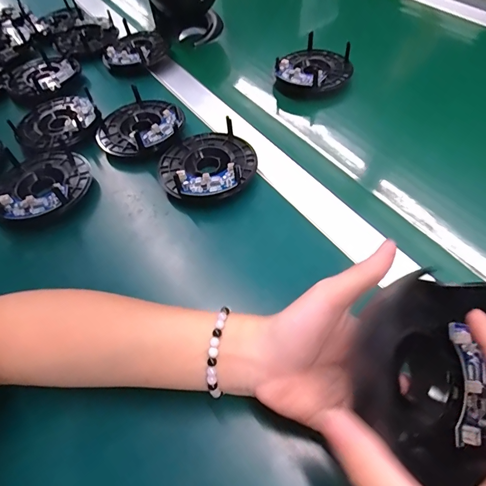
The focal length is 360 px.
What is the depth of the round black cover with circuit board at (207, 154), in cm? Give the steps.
Endpoints: (165, 191), (250, 144)
Real size ~ 10.2 cm
Size in pixels = sqrt((250 - 165)**2 + (191 - 144)**2) = 97 px
Depth = focal length * real size / size in pixels = 360 * 10.2 / 97 = 37.9 cm
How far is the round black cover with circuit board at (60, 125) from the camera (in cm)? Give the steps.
Endpoints: (19, 144), (96, 105)
Real size ~ 10.7 cm
Size in pixels = sqrt((96 - 19)**2 + (144 - 105)**2) = 86 px
Depth = focal length * real size / size in pixels = 360 * 10.7 / 86 = 44.8 cm
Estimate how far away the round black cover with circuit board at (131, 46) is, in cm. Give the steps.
Endpoints: (148, 31), (121, 74)
Real size ~ 7.7 cm
Size in pixels = sqrt((148 - 121)**2 + (74 - 31)**2) = 51 px
Depth = focal length * real size / size in pixels = 360 * 7.7 / 51 = 54.4 cm
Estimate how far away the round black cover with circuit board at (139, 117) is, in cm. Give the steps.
Endpoints: (161, 100), (117, 157)
Real size ~ 8.5 cm
Size in pixels = sqrt((161 - 117)**2 + (157 - 100)**2) = 72 px
Depth = focal length * real size / size in pixels = 360 * 8.5 / 72 = 42.5 cm
